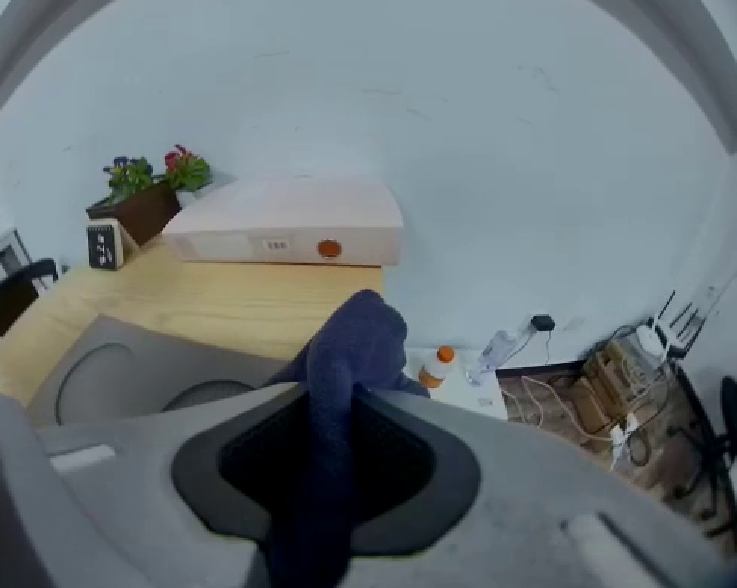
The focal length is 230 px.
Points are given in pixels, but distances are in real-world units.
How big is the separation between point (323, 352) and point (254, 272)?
0.719 feet

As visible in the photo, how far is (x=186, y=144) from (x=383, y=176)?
0.441 m

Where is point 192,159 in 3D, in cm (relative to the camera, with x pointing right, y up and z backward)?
(-32.7, 25.4, -31.1)

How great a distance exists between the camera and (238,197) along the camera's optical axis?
31.2cm

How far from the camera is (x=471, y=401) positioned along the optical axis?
66.7 centimetres

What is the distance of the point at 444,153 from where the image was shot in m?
0.403

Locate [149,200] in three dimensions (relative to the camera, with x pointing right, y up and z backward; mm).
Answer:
(-410, 173, -291)

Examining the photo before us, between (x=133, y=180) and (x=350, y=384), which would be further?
(x=133, y=180)

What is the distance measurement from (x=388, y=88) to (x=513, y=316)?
0.747 metres

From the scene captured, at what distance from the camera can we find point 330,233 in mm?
252

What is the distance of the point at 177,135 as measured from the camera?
0.322 m

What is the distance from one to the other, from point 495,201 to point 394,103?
305 mm

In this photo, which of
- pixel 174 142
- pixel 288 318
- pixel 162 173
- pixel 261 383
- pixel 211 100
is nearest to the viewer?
pixel 261 383

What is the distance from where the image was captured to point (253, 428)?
63mm

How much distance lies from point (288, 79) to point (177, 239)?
346 mm

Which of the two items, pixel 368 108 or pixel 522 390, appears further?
pixel 522 390

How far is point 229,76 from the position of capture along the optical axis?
0.269 m

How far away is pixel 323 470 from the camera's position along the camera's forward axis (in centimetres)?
8.9

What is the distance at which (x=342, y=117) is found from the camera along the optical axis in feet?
1.152

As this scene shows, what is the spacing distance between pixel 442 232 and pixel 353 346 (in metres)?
0.483

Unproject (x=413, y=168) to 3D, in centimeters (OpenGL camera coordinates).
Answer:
(9.7, 25.0, -42.3)

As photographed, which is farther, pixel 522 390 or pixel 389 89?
pixel 522 390

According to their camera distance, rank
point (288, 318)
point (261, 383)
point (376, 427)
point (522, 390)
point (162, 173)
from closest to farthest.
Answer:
point (376, 427) < point (261, 383) < point (288, 318) < point (162, 173) < point (522, 390)
